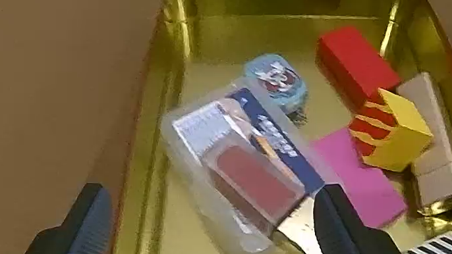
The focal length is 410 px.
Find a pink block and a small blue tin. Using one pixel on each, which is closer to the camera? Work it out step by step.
Pink block: at (377, 199), depth ~ 20.0 cm
Small blue tin: at (271, 69), depth ~ 25.6 cm
Comparison: 20.0 < 25.6
Closer to the camera: pink block
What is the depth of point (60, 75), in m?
0.305
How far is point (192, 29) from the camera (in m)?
0.312
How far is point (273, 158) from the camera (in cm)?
19.4
